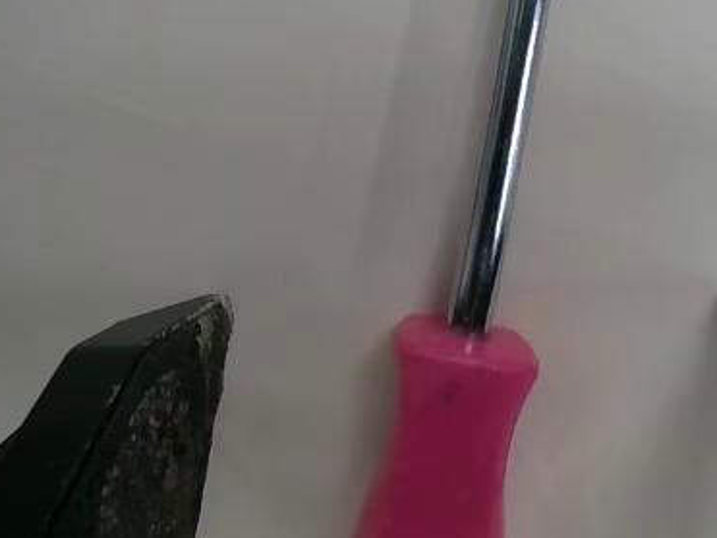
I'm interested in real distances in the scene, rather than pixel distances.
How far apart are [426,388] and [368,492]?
0.81 inches

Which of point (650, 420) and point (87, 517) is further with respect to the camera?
point (650, 420)

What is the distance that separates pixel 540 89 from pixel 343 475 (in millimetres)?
58

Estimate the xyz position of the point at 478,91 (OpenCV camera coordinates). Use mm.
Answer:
(15, -23, 95)

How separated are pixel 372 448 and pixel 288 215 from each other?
0.034 meters

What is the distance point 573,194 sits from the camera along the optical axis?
97 millimetres

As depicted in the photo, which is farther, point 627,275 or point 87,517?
point 627,275

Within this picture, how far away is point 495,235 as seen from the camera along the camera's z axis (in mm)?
98

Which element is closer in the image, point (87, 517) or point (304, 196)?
point (87, 517)

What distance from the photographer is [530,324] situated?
0.330 feet

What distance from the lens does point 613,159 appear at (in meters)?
0.095

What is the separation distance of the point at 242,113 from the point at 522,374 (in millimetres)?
49

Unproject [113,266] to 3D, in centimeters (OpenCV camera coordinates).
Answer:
(-3.2, -0.1, 10.4)

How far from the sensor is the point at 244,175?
100mm

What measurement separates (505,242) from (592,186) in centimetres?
1.3

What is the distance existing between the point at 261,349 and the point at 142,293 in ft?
0.058

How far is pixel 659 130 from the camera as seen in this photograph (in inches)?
3.71

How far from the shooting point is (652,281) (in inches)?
3.86

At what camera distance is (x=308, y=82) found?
0.097 meters

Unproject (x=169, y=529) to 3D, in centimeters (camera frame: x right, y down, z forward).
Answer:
(-1.9, 2.6, 8.0)

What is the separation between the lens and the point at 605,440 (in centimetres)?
10.3
